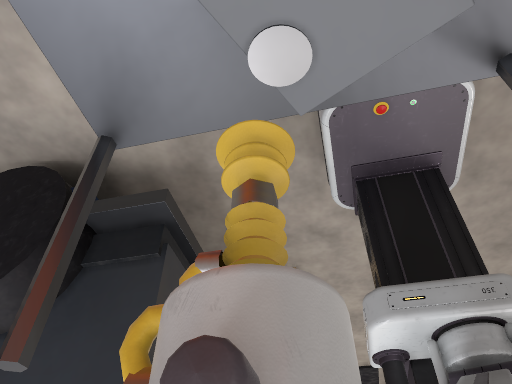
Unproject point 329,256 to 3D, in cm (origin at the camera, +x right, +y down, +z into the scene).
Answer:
(42.3, 37.1, 226.7)

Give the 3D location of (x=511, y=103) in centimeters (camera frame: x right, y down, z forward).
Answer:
(99.1, -34.3, 152.8)

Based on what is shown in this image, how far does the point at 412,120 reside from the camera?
128.5 centimetres

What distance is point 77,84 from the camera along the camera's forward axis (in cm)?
63.6

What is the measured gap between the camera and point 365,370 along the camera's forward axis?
11.319ft

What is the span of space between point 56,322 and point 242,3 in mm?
1364

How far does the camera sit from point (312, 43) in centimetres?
35.8

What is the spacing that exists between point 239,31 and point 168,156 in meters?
1.43

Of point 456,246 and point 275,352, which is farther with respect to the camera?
point 456,246

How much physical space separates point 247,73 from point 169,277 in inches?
39.95

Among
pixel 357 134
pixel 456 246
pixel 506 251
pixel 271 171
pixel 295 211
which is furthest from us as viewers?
pixel 506 251

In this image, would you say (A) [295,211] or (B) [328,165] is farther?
(A) [295,211]

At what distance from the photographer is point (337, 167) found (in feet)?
4.71

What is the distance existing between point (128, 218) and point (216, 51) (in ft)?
3.57

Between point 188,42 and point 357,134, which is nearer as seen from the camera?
point 188,42

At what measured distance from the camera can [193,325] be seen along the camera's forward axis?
2.62 inches

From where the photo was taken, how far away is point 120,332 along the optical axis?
1266 millimetres

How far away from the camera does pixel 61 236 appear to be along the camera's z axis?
1.809 feet

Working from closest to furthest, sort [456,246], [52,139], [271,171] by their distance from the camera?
[271,171] → [456,246] → [52,139]

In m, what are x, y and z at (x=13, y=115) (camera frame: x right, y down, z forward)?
(-0.973, -0.307, 1.580)

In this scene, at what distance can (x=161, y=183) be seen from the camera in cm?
185.1

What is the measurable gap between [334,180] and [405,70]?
882mm

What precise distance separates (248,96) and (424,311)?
1.918 ft
